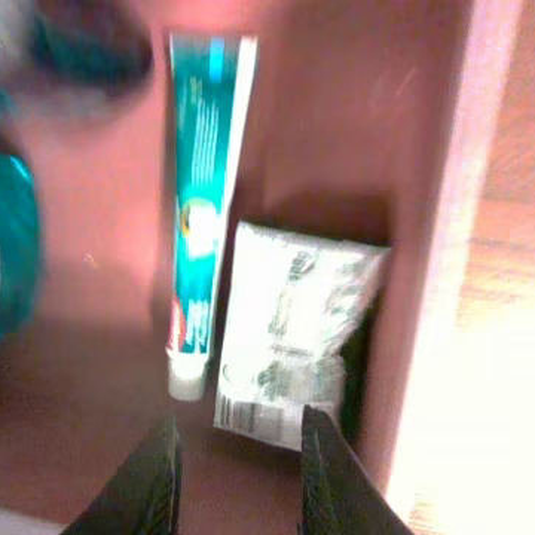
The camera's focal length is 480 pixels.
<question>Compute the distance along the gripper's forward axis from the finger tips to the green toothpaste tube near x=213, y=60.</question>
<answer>13.3 centimeters</answer>
